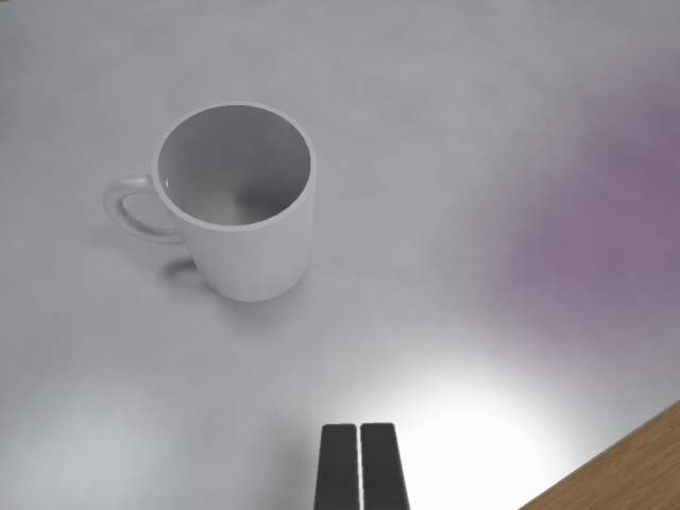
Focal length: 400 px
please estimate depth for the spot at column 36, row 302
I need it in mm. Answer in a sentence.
The camera is separated from the spot at column 36, row 302 by 257 millimetres.
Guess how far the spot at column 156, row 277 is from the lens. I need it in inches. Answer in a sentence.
Looking through the camera, the spot at column 156, row 277 is about 10.7 inches away.
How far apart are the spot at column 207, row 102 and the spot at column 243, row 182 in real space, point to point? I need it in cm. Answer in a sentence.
The vector from the spot at column 207, row 102 to the spot at column 243, row 182 has a length of 11.2 centimetres.
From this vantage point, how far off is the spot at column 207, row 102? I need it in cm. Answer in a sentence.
The estimated depth of the spot at column 207, row 102 from the camera is 34.3 centimetres.
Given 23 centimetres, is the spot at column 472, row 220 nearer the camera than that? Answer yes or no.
No.
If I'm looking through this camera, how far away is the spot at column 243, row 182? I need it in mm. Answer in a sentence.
Along the camera's viewing axis, the spot at column 243, row 182 is 278 millimetres out.
